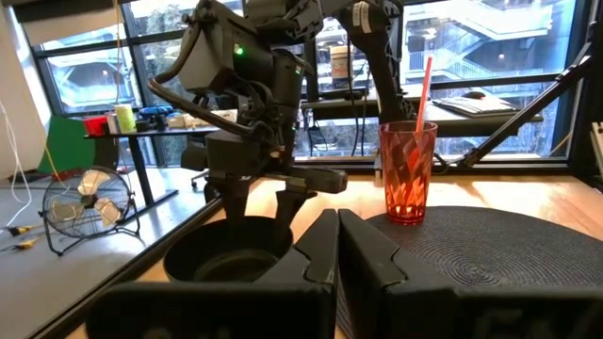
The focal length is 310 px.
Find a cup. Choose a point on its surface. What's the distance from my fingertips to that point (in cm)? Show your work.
Where the fingertips would meet: at (332, 225), depth ≈ 11.0 cm
Cup: at (407, 145), depth ≈ 46.3 cm
Forward = object depth − fingertip depth = 46.3 − 11.0 = 35.3 cm
Right of the fingertips ≈ 14.7 cm
Down from the fingertips ≈ -6.0 cm
Total distance = √(forward² + right² + down²) = √(35.3² + 14.7² + (-6.0)²) = 38.7 cm
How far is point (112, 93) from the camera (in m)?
3.848
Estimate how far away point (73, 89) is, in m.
3.931
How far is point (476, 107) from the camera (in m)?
1.056
